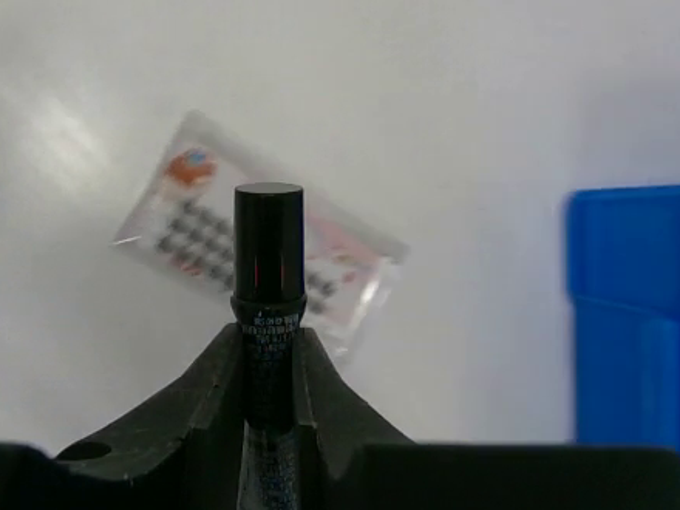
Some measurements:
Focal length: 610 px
**Question:** what is distance of the surface at 169,166 to the camera
Answer in millimeters.
**Answer:** 251 millimeters.

**Question:** Which of these is closer to the viewer: the tube near 268,258 or the surface at 572,84?
**Answer:** The tube near 268,258.

**Question:** distance the tube near 268,258 and the sachet near 180,212
Answer in millimeters.
**Answer:** 136 millimeters.

**Question:** For this image, determine the depth of the sachet near 180,212. Answer in millimeters.
**Answer:** 253 millimeters.

**Question:** Along the viewing direction, how far away is the surface at 660,261 in millimeters?
**Answer:** 276 millimeters.

**Question:** Measure how far the surface at 572,84 and the surface at 309,203 are from each other. Answer in millimeters.
**Answer:** 158 millimeters.

**Question:** Tell me if the surface at 414,85 is nearer to the camera than 200 millimeters. Write 1 for yes and 0 for no.
**Answer:** 0

